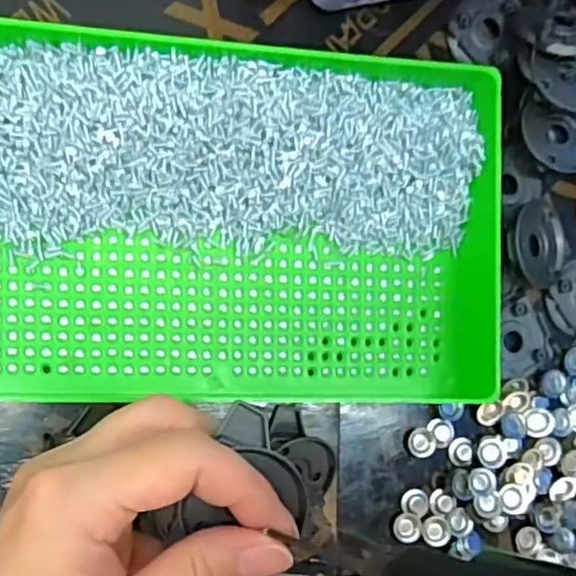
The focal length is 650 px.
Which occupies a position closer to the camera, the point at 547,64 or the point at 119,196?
the point at 119,196

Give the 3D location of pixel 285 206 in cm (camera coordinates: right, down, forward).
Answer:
(-0.3, -3.4, 29.8)

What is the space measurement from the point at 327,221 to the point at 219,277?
55 millimetres

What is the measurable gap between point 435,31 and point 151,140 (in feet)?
0.56

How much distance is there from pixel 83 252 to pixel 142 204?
0.03m

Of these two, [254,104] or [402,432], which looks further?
[402,432]

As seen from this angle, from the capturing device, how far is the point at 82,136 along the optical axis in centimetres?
26.0

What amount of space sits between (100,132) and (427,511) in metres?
0.23

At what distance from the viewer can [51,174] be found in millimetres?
262

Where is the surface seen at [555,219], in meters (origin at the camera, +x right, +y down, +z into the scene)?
(0.132, -0.031, 0.365)

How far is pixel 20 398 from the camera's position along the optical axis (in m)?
0.26

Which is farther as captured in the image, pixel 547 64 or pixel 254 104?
pixel 547 64

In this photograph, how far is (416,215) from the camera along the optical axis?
321 millimetres

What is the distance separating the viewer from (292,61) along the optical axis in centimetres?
29.7

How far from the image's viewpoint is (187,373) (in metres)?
0.28

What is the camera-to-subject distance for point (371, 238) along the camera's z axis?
12.47 inches

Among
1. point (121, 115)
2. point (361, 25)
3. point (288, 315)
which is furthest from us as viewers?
point (361, 25)

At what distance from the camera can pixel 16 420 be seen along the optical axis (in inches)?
10.55

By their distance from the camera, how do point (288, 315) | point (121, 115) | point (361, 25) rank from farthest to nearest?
point (361, 25) → point (288, 315) → point (121, 115)

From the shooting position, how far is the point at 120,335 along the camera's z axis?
27.6 cm

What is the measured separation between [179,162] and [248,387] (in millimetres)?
101

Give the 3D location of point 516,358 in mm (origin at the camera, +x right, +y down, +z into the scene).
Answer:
(112, 38, 349)

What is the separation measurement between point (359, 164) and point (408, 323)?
0.08 meters
